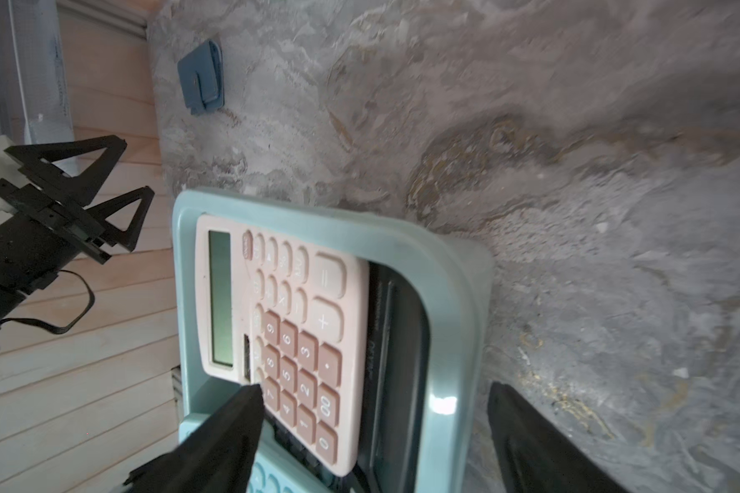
Prompt: quick check: the light aqua storage box seen at (448, 266) left or right of the tool tip
Response: right

Prompt: depth from camera for the light aqua storage box seen at (448, 266)
[centimeters] Leave out the unit.
Response: 8.3

